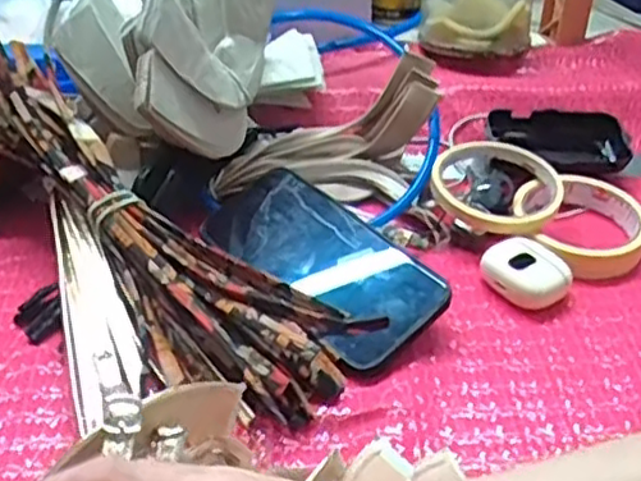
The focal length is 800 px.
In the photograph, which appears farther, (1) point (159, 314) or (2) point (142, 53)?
(2) point (142, 53)

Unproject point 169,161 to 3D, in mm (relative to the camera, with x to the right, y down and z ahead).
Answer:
(-104, -54, 555)

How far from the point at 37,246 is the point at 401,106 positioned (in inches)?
10.39

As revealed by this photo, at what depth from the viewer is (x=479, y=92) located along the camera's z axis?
65.4cm

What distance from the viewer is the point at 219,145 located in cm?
53.0

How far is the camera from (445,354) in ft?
1.498

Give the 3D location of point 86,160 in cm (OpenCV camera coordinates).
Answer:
(-13.8, -4.7, 48.0)

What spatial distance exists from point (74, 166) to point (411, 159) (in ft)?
0.890

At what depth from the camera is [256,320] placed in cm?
41.5

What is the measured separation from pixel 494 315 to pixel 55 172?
275 mm

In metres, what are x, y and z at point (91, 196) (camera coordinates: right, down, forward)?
(-0.132, -0.025, 0.467)

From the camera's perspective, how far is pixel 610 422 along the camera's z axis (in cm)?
41.5

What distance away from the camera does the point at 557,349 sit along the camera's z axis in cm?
45.8

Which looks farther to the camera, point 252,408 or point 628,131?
point 628,131

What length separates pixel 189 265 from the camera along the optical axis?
443 millimetres

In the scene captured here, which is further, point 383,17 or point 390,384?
point 383,17

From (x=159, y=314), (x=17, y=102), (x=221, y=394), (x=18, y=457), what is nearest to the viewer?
(x=221, y=394)

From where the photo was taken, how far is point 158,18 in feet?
1.555

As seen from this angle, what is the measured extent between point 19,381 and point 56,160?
131 millimetres

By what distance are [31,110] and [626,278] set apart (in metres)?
0.384

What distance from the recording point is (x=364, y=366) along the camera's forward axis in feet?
1.431

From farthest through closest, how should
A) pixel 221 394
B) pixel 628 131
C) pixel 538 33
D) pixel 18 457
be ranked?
pixel 538 33 → pixel 628 131 → pixel 18 457 → pixel 221 394

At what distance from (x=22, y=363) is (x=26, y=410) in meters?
0.034
